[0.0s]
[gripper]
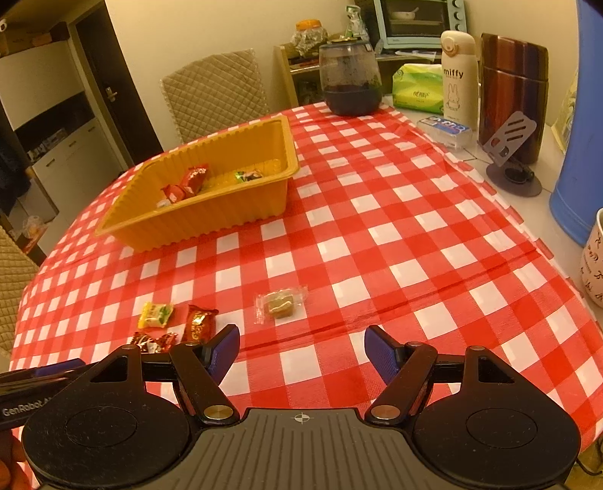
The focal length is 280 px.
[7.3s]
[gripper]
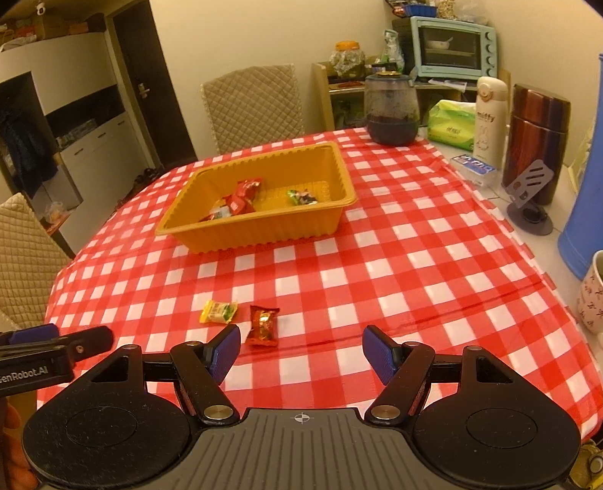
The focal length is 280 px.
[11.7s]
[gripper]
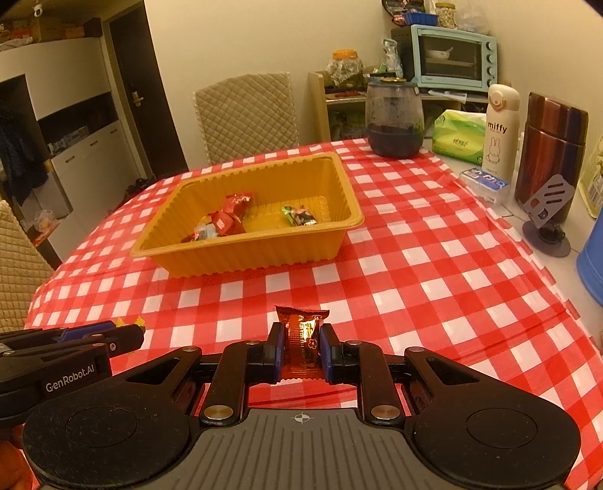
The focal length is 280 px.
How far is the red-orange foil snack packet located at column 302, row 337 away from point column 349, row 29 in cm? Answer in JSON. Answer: {"answer_cm": 147.3}
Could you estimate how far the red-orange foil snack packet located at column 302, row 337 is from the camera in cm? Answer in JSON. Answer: {"answer_cm": 12.9}
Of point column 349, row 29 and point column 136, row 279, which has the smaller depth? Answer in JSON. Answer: {"answer": "point column 136, row 279"}
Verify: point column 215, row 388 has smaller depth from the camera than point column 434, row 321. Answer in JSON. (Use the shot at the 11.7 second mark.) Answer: {"answer": true}
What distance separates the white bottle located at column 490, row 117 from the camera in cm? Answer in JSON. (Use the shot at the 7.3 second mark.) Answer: {"answer_cm": 40.4}
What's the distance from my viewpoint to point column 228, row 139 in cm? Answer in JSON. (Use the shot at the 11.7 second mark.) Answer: {"answer_cm": 116.9}
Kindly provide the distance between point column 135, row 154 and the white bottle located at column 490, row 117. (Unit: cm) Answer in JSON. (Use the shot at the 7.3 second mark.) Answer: {"answer_cm": 324.0}
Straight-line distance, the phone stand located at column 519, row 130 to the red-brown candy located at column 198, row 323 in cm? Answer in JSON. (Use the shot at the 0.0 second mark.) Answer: {"answer_cm": 41.9}
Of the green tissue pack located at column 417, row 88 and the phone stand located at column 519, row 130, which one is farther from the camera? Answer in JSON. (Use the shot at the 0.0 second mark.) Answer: {"answer": "green tissue pack"}
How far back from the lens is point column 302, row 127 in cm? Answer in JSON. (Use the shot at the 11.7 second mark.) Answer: {"answer_cm": 137.2}
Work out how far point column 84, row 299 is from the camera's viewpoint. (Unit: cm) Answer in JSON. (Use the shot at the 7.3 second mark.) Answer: {"answer_cm": 38.0}
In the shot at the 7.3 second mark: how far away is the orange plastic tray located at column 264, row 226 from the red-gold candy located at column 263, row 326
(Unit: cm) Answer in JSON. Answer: {"answer_cm": 13.8}
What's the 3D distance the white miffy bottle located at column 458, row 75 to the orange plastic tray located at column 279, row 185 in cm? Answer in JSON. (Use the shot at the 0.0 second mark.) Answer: {"answer_cm": 37.0}
